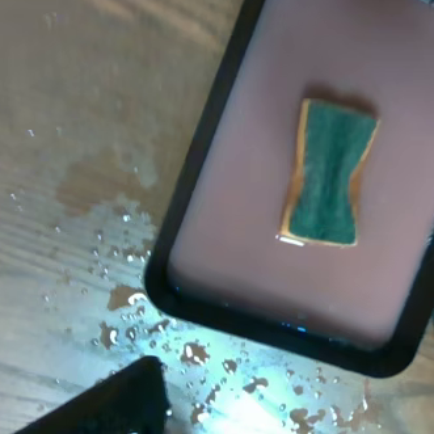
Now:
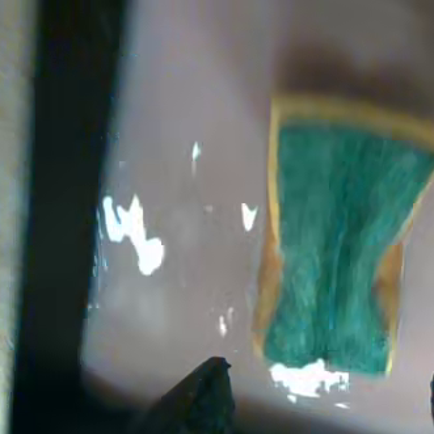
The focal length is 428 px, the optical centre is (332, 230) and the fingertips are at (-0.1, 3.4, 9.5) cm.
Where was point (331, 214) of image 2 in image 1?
[330, 147]
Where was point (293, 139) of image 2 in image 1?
[315, 112]
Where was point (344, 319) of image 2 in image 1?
[333, 207]
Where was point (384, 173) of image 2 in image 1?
[353, 129]
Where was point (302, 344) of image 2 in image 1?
[311, 219]
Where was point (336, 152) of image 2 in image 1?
[332, 120]
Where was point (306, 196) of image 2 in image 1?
[319, 138]
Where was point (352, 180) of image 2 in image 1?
[339, 133]
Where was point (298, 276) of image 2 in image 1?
[312, 179]
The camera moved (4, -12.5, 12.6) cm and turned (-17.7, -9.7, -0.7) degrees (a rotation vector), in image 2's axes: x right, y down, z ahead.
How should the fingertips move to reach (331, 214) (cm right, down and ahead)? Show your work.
In image 1: (330, 147)
Lens distortion: small
Without the rotation = (330, 147) rotated by (17.7, 9.7, 0.7) degrees = (410, -6)
Disparity in y = -6 - 214 = -220 px
Pixels from centre = -6 - 230 = -236 px
Depth = (focal length × move down - pixels from centre × move ahead) / disparity = (428 × (-12.5) - (-236) × 12.6) / (-220) = (-5350 - (-2973.6)) / (-220) = -2376.4 / (-220) = 10.8 cm
Right of the camera = (x - centre x) × depth / focal length = (331 - 332) × 10.8 / 428 = 0.0 cm
Down from the camera = (y - centre y) × depth / focal length = (214 - 230) × 10.8 / 428 = -0.4 cm
From the fingertips = (right, down, depth) - fingertips = (0.0, -0.4, 10.8) - (-0.1, 3.4, 9.5) = (0.1, -3.8, 1.3) cm
Between the fingers? no
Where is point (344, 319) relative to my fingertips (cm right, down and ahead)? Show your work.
In image 1: (333, 207)
Lens distortion: small
Without the rotation = (333, 207) rotated by (17.7, 9.7, 0.7) degrees = (411, 66)
Disparity in y = 66 - 319 = -253 px
Pixels from centre = 66 - 230 = -164 px
Depth = (focal length × move down - pixels from centre × move ahead) / disparity = (428 × (-12.5) - (-164) × 12.6) / (-253) = (-5350 - (-2066.4)) / (-253) = -3283.6 / (-253) = 13.0 cm
Right of the camera = (x - centre x) × depth / focal length = (344 - 332) × 13.0 / 428 = 0.4 cm
Down from the camera = (y - centre y) × depth / focal length = (319 - 230) × 13.0 / 428 = 2.7 cm
From the fingertips = (right, down, depth) - fingertips = (0.4, 2.7, 13.0) - (-0.1, 3.4, 9.5) = (0.5, -0.7, 3.5) cm
Between the fingers? no
